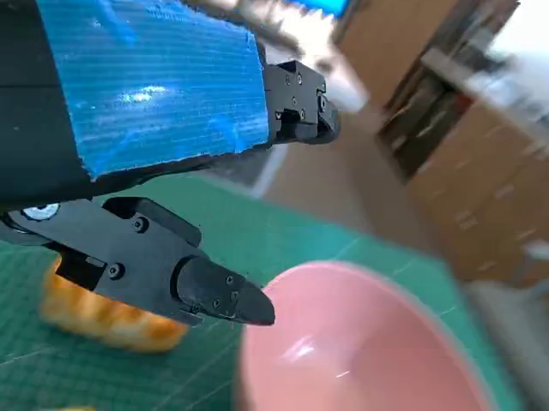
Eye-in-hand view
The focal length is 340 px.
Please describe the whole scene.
A black gripper with blue tape on it reaches over a green mat with grid lines. A pink bowl and a golden-brown item that looks like bread are on the mat. The background is blurry, with brown drawers or boxes off to the right.
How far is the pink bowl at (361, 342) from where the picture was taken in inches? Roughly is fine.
13 in
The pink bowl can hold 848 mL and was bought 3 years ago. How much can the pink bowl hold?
848 mL
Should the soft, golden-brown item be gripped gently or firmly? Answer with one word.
Gently
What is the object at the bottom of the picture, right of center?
A pink bowl
